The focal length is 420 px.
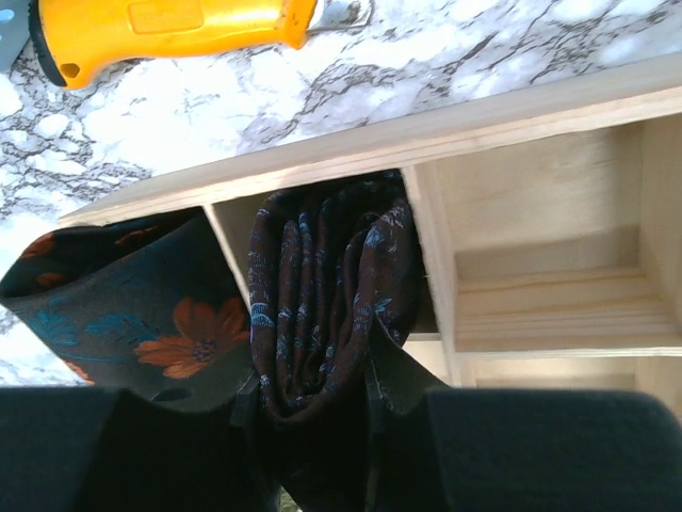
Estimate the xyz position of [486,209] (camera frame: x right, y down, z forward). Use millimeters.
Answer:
(60, -22, 177)

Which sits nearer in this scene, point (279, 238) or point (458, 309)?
point (279, 238)

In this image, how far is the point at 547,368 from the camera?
20.5 centimetres

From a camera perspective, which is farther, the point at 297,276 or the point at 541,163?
the point at 541,163

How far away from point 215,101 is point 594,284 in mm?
181

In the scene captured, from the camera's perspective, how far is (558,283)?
17.4 cm

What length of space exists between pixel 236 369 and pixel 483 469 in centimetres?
6.8

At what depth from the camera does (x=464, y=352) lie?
150 millimetres

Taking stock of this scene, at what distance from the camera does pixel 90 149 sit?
222 millimetres

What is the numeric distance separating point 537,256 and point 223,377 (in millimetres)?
148

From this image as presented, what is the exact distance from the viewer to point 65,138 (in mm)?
223

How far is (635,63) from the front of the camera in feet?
0.449

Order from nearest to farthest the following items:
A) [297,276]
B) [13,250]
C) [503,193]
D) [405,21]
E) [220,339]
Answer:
[297,276]
[220,339]
[405,21]
[503,193]
[13,250]

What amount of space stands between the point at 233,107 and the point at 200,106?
1.7cm

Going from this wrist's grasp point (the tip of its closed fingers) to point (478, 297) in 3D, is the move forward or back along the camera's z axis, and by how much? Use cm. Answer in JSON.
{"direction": "forward", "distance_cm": 2.7}

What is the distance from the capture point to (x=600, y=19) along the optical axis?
13.6 centimetres

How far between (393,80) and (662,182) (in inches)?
4.05

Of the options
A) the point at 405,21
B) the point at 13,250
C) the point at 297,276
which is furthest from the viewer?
the point at 13,250

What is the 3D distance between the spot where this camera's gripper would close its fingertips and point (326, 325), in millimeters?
46

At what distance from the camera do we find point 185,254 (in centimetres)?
12.1

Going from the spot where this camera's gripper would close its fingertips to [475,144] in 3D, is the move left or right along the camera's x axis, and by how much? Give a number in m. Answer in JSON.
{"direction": "right", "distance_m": 0.039}

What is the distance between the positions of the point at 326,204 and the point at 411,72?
7.5cm

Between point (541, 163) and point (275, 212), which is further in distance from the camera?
point (541, 163)

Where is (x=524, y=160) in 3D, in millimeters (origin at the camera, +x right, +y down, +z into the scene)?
(71, -40, 163)

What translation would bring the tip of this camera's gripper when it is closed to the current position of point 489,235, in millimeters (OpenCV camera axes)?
(70, -30, 34)

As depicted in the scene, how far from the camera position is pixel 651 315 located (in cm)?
14.7

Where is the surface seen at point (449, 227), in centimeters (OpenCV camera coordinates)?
(4.6, -1.5, 18.5)
